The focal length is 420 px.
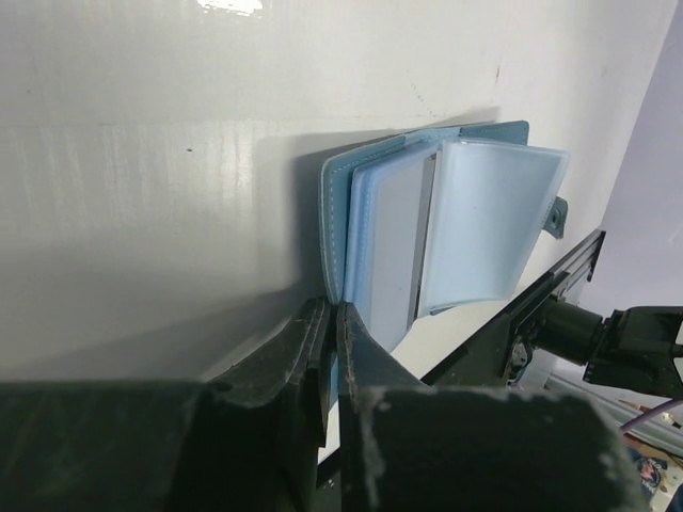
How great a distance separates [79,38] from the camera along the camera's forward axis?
0.082 metres

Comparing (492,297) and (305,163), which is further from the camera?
(492,297)

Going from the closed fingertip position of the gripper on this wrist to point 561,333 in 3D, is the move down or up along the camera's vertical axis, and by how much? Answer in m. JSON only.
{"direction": "down", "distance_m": 0.068}

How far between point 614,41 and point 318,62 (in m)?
0.372

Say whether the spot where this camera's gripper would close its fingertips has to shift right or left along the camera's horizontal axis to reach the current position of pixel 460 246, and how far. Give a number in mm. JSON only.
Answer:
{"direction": "right", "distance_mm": 63}

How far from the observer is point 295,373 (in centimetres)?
8.4

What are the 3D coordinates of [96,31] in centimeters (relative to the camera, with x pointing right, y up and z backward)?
(-4.9, 4.5, -8.4)

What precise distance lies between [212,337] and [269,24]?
3.65 inches

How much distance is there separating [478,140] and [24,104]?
0.163 meters

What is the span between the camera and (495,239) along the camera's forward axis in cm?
20.9

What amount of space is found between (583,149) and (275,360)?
0.434 m

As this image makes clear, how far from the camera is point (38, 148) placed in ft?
0.273

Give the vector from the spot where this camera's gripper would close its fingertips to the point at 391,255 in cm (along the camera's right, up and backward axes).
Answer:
(2.4, 1.7, -1.4)

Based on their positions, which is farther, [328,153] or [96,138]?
[328,153]

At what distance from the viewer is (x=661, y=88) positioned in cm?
58.8

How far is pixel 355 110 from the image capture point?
0.148 meters

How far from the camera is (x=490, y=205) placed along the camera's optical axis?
0.199 metres

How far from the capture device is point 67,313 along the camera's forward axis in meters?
0.097

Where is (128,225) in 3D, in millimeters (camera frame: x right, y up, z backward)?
(-52, 8, -101)

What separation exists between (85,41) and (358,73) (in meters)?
0.084

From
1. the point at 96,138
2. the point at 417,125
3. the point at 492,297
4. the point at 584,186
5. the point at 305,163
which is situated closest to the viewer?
the point at 96,138

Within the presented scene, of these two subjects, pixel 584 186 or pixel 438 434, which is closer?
pixel 438 434

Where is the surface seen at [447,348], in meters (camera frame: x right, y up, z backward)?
(0.077, -0.067, -0.304)

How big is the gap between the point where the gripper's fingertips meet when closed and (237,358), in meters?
0.037

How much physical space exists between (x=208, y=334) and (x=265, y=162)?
5.6 cm

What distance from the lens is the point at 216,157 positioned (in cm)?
11.3

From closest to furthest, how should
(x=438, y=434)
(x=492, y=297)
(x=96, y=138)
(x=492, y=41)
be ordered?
(x=438, y=434) → (x=96, y=138) → (x=492, y=41) → (x=492, y=297)
